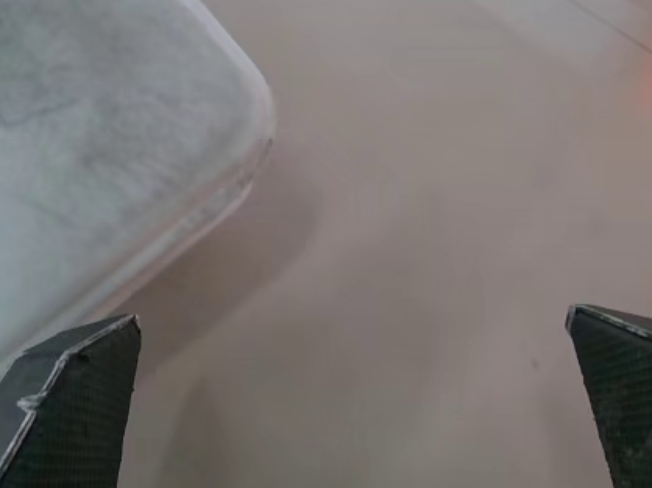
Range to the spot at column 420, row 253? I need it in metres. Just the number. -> 0.155
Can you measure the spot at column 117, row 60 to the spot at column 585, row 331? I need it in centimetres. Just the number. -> 10.4
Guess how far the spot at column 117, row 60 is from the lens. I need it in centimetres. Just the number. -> 12.8
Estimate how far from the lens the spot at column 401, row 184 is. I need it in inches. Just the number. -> 6.5
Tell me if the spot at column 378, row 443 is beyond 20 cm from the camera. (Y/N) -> N
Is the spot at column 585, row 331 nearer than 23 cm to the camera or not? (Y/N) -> Y
